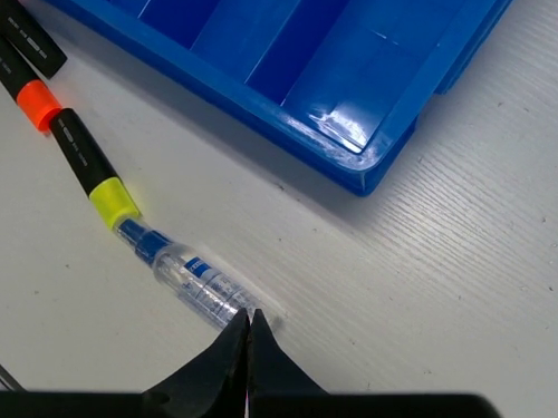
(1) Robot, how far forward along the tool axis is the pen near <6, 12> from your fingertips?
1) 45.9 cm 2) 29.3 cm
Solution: 2)
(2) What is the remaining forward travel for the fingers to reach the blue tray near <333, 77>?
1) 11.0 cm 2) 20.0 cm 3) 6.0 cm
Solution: 2)
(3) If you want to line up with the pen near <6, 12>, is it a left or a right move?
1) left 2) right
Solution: 1)
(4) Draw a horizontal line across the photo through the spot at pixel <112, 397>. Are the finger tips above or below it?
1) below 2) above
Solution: 2)
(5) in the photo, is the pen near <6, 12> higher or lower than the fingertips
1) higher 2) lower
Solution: 1)
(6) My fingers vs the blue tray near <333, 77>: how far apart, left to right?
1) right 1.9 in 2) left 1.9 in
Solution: 1)
